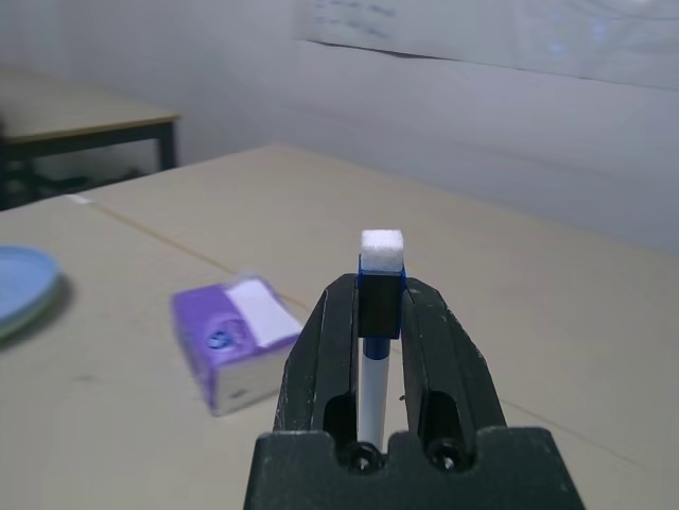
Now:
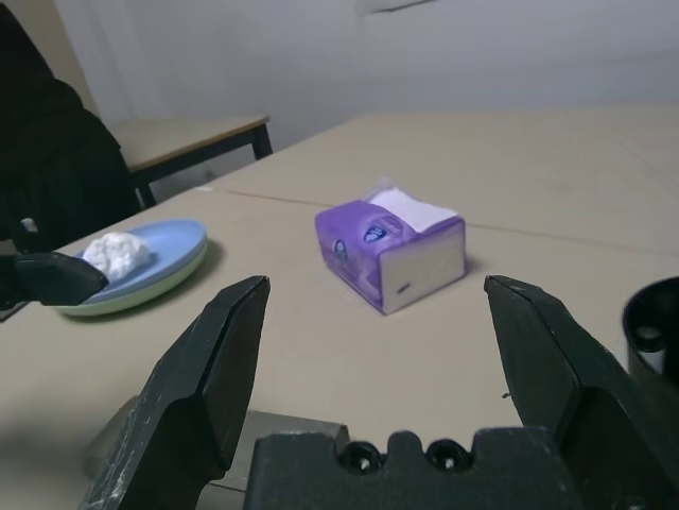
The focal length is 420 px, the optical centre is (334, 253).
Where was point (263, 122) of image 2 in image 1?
[171, 120]
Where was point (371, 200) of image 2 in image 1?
[231, 289]
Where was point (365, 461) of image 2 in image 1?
on the gripper
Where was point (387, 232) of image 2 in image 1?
[231, 341]
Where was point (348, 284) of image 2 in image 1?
[190, 371]
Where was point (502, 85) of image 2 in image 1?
[409, 147]
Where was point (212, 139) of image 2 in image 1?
[111, 126]
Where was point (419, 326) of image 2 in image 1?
[242, 438]
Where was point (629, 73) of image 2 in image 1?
[510, 170]
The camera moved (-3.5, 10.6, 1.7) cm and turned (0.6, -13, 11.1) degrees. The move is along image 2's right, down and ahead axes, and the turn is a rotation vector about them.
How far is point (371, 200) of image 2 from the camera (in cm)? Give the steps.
In image 1: (231, 289)
Lens distortion: small
Corrected for the turn = (231, 289) rotated by (-0.6, 13, -11.1) degrees = (337, 302)
Shift in y = 302 - 200 = 102 px
Pixels from centre = 302 - 253 = 49 px
Depth = (focal length * move down - pixels from centre * move ahead) / shift = (420 * 10.6 - 49 * 1.7) / 102 = (4452 - 83.3) / 102 = 4368.7 / 102 = 42.8 cm
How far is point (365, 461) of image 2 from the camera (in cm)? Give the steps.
In image 1: it moves with the camera, so can't triangulate
Depth: about 6.3 cm
